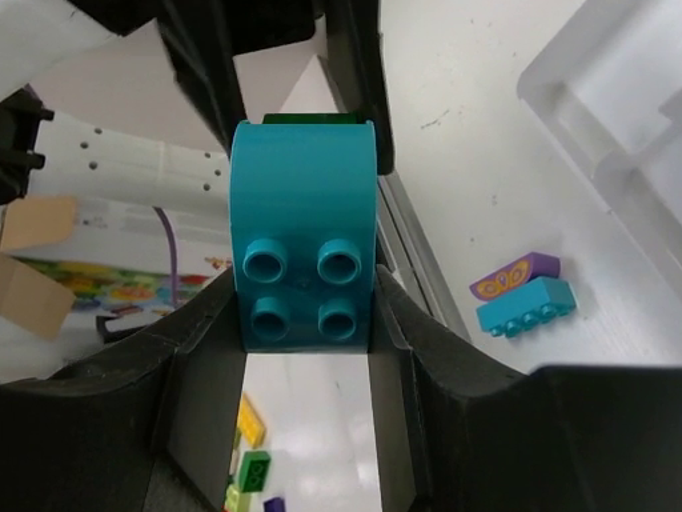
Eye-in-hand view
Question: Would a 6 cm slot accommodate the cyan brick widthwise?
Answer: yep

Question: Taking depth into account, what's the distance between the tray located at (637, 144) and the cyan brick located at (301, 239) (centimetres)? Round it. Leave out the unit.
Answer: 33

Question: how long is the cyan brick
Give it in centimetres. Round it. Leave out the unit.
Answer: 6

